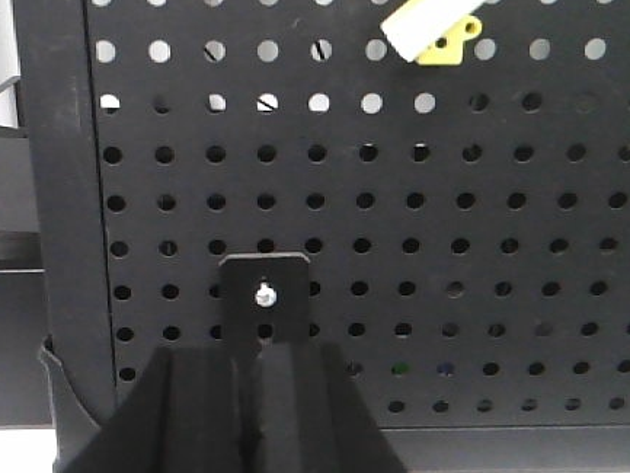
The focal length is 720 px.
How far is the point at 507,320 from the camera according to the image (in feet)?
0.828

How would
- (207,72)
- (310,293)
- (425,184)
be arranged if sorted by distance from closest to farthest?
(207,72), (425,184), (310,293)

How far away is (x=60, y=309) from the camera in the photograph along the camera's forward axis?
0.763 ft

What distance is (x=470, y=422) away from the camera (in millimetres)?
269

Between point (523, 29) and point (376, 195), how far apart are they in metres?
0.064

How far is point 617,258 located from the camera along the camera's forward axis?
0.247 m

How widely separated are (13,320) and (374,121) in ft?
0.513

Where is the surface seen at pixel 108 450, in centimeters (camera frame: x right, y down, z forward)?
(-2.3, 2.4, 8.0)

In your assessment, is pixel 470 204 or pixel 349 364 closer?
pixel 470 204

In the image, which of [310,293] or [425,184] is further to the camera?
[310,293]

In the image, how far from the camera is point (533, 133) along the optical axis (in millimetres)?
225

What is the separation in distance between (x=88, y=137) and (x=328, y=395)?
144mm

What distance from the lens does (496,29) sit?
8.33 inches

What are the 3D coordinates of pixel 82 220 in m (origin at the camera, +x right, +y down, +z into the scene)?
(-0.073, -0.005, 0.221)

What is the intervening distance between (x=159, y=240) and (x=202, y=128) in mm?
40

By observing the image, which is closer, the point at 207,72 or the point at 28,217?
the point at 207,72

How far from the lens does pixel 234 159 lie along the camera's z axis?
0.720 feet

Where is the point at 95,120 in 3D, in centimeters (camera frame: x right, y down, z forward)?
(-6.6, -3.5, 21.1)

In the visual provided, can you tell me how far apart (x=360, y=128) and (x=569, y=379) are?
0.394 feet

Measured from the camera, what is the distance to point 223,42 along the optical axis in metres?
0.205

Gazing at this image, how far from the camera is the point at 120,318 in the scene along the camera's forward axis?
0.237 metres

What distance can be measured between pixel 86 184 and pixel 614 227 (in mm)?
168

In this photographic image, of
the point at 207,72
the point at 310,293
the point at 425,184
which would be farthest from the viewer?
the point at 310,293
